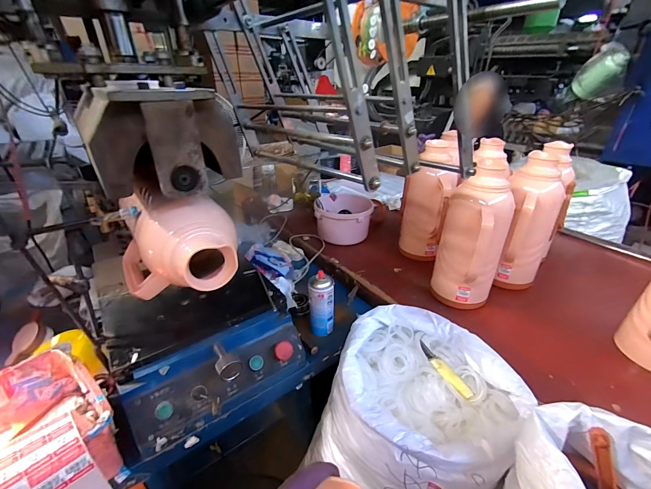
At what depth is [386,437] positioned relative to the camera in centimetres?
49.4

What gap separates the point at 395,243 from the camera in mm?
1028

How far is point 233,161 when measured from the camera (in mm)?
447

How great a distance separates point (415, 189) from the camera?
0.898 metres

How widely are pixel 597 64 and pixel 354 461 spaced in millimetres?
1972

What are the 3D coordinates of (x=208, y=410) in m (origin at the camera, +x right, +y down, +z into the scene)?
(-0.214, 0.305, 0.558)

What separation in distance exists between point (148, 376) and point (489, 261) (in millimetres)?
733

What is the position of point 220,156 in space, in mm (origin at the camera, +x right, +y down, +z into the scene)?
(-146, -123, 437)

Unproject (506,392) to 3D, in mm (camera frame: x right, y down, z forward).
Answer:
(338, 278, 561)

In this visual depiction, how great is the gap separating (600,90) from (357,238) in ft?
4.933

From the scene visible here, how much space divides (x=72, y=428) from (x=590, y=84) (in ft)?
7.358

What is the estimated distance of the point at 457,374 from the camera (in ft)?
2.041

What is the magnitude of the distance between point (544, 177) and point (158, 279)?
850mm

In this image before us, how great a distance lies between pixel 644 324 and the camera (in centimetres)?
58.9

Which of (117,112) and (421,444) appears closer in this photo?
(117,112)

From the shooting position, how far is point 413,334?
69.8 centimetres

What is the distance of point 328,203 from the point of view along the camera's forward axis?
115.1 centimetres

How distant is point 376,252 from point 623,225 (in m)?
1.066

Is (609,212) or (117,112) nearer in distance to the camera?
(117,112)

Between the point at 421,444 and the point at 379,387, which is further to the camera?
the point at 379,387

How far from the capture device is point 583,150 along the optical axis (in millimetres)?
1737

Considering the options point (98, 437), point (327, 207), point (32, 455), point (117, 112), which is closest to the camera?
point (117, 112)

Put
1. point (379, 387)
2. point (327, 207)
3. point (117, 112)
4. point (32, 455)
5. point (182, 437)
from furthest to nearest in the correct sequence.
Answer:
point (327, 207)
point (379, 387)
point (182, 437)
point (32, 455)
point (117, 112)
